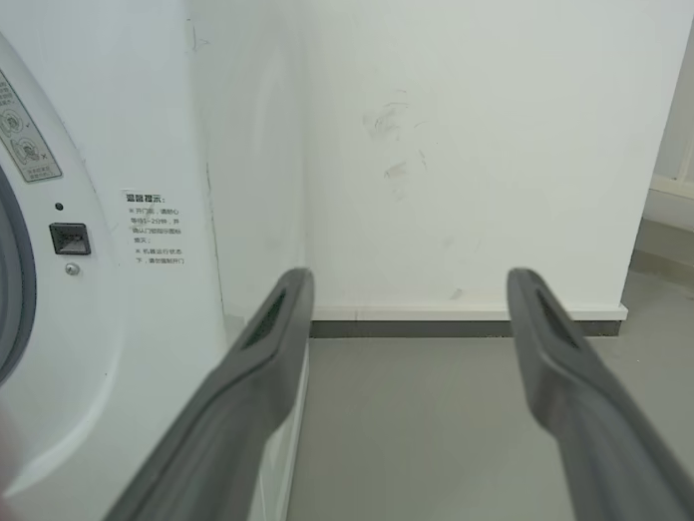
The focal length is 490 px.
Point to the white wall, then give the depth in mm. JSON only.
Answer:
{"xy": [467, 101], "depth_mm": 871}

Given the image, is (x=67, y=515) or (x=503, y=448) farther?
(x=503, y=448)

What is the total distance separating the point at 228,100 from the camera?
349mm

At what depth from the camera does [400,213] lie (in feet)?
3.160

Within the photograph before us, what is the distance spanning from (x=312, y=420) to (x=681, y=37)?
3.079 ft

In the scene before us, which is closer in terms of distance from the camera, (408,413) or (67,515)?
(67,515)

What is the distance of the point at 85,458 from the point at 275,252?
0.259 metres

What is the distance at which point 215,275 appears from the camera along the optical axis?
1.110 ft

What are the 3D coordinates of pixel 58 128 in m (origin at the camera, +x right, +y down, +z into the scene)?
(-0.174, -0.080, 0.315)

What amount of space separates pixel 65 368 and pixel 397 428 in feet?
1.881

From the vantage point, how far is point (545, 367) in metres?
0.084

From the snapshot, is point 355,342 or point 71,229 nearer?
point 71,229

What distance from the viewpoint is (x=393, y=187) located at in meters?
0.944

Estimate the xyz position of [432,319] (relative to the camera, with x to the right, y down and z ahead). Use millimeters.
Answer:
(182, 125, 1037)

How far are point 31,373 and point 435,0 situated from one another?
30.16 inches

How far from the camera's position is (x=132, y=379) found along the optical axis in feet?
1.225

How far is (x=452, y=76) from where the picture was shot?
2.806 feet

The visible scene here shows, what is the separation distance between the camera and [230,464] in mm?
73
